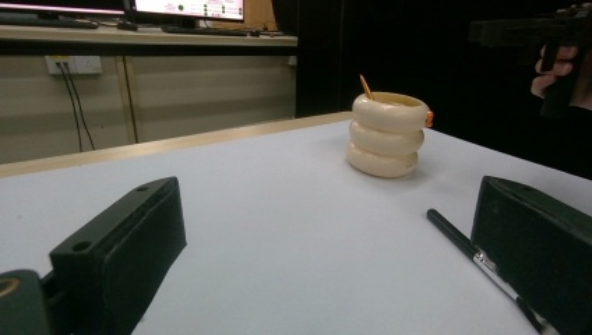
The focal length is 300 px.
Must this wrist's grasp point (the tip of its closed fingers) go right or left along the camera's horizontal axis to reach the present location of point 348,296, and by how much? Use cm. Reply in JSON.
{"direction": "right", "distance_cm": 3.0}

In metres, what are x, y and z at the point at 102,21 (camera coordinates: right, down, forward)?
(-0.948, -0.716, 1.469)

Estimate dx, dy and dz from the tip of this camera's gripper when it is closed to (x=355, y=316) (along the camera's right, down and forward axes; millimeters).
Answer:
(32, 98, 101)

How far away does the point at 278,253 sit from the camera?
26.6 cm

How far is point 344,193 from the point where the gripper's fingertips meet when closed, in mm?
262

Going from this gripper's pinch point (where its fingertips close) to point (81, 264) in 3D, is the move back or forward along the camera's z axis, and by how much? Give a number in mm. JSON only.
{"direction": "back", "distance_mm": 58}

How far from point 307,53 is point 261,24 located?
993 mm

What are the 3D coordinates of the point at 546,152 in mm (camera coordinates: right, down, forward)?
(739, -45, 887)

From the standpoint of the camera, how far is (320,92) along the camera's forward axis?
156.3 centimetres

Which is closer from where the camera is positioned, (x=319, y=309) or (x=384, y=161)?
(x=319, y=309)

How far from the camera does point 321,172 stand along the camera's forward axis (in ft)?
1.360

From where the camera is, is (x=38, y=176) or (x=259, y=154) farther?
(x=259, y=154)

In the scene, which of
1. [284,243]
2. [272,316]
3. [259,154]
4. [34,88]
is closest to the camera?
[272,316]

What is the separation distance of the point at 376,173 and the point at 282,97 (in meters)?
1.624

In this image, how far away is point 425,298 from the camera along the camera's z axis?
0.234 metres

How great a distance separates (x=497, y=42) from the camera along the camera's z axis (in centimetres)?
29.9

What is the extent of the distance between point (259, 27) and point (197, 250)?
222.1cm

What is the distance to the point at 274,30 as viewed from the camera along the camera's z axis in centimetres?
223.0

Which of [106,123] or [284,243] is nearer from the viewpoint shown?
[284,243]

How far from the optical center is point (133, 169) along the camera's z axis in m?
0.377

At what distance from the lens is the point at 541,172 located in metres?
0.469

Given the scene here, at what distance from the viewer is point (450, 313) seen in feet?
0.731

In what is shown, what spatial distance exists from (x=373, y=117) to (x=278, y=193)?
0.501ft

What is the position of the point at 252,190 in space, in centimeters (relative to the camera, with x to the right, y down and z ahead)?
(-5.2, 2.7, 35.7)

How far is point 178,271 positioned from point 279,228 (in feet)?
0.330

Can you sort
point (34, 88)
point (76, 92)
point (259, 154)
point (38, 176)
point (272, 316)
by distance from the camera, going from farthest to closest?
point (76, 92) > point (34, 88) > point (259, 154) > point (38, 176) > point (272, 316)

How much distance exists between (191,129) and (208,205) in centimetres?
139.9
